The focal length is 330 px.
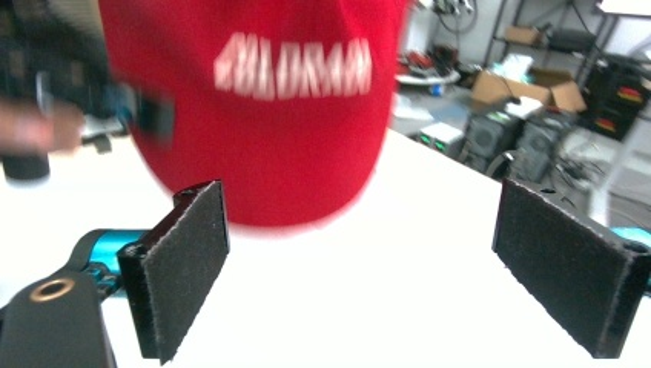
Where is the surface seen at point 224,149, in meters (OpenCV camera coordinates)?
(-0.052, -0.018, 0.174)

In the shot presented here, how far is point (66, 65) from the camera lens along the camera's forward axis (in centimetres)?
16.6

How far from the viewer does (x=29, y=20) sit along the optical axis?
0.17m

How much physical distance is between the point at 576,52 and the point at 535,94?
0.54 m

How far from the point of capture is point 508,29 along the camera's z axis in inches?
106.77

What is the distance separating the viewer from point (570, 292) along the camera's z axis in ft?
0.24

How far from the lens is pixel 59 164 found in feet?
1.44

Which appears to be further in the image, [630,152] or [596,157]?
[596,157]

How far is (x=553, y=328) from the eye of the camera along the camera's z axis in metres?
0.28

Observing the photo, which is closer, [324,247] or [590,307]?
[590,307]

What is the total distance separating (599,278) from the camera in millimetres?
66

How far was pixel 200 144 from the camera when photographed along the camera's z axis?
0.17 meters

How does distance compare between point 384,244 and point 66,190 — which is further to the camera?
point 66,190

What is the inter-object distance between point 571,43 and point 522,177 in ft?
4.69

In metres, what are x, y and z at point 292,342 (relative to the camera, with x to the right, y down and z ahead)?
(-0.025, 0.121, 0.253)

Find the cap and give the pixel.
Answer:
(261, 144)

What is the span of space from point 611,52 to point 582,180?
1085 millimetres

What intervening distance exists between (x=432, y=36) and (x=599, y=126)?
1552 mm
